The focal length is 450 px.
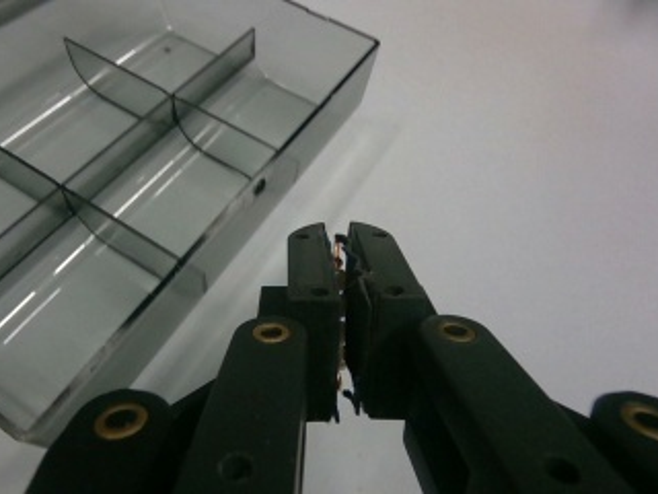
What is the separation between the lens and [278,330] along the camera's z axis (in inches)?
2.82

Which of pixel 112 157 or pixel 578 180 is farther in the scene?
pixel 578 180

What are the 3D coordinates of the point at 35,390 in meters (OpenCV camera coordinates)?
(-0.093, 0.045, 0.133)

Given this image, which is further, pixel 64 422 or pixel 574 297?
pixel 574 297

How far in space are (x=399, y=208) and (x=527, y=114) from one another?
0.107m

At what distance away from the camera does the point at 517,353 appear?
17.5 centimetres

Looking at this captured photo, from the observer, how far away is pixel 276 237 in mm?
181

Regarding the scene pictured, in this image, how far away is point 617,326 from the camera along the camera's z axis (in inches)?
7.47

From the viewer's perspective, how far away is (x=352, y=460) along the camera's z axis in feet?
0.471

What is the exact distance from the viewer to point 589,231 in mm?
214

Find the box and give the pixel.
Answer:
(93, 196)

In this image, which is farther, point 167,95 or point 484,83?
point 484,83

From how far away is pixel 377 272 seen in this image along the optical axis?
8.6cm

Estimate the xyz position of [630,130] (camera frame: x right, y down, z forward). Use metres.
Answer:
(0.167, -0.065, 0.260)

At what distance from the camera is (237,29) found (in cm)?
21.3

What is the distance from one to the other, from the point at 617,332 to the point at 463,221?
74 mm

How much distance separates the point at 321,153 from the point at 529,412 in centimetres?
16.8

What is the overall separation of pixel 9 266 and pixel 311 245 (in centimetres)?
12.1
